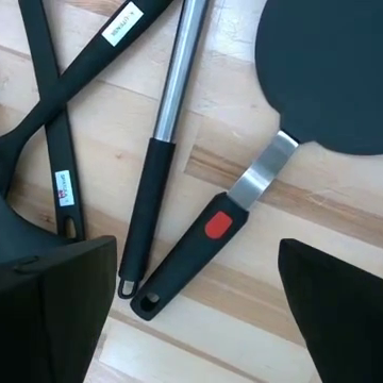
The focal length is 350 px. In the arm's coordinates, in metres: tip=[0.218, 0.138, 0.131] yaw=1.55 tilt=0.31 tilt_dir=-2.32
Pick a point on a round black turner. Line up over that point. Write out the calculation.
Round black turner: at (369, 64)
Spot straight below the gripper: (230, 193)
Error right in the image ~ 0.082 m
Error up in the image ~ 0.082 m
Image right, in the arm's axes = (cos(yaw), sin(yaw)) = (cos(1.55), sin(1.55)) = (0.021, 1.000)
Image up, in the arm's axes = (-sin(yaw), cos(yaw)) = (-1.000, 0.021)
Move = error right * image right + error up * image up = 0.082 * (0.021, 1.000) + 0.082 * (-1.000, 0.021) = (-0.080, 0.084) m
Goal = tip + move = (0.218, 0.138) + (-0.080, 0.084) = (0.138, 0.222) m
Length of the move = sqrt((-0.080)**2 + 0.084**2) = 0.116 m
Lined up to begin with (within 0.02 m)? 0.116 >= 0.02, so no
